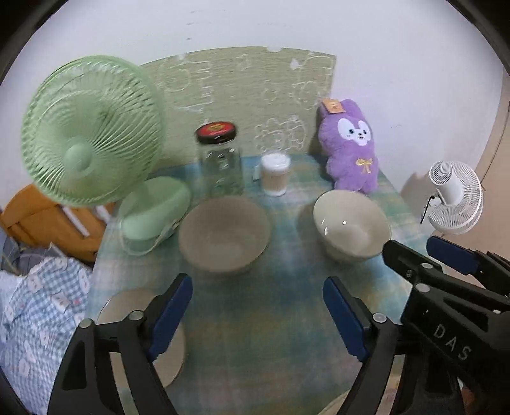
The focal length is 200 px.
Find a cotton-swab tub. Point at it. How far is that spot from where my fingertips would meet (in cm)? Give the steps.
Where the fingertips would meet: at (256, 273), depth: about 13.1 cm
Cotton-swab tub: at (274, 174), depth: about 34.8 cm
Forward = object depth - fingertip depth = 34.8 - 13.1 = 21.7 cm
Right of the fingertips: about 3.3 cm
Down from the fingertips: about -12.3 cm
Distance = sqrt(forward^2 + right^2 + down^2) = sqrt(21.7^2 + 3.3^2 + (-12.3)^2) = 25.2 cm
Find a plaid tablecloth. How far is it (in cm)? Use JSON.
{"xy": [287, 319], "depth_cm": 23.8}
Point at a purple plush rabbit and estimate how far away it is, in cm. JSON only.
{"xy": [350, 156], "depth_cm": 34.8}
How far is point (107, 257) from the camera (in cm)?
29.4
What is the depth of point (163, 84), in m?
0.288
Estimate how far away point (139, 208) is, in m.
0.342
